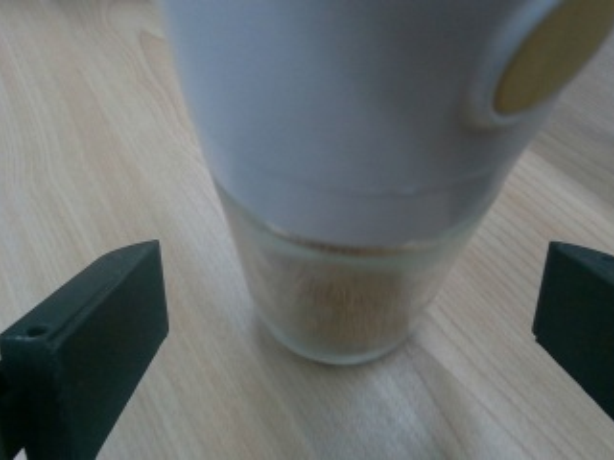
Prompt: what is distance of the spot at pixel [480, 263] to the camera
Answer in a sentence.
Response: It's 14.5 cm away.

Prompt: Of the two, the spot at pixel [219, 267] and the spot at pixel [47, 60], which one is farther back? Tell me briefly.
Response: The spot at pixel [47, 60], by depth.

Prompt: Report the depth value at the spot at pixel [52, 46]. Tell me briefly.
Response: Close to 22.6 cm.

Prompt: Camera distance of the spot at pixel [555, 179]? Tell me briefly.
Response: About 16.3 cm from the camera.

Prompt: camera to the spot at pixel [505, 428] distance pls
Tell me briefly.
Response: About 11.8 cm.

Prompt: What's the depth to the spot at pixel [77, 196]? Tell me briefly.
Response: About 17.0 cm.

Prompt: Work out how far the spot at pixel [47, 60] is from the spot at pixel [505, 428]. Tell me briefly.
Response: Approximately 26.4 cm.

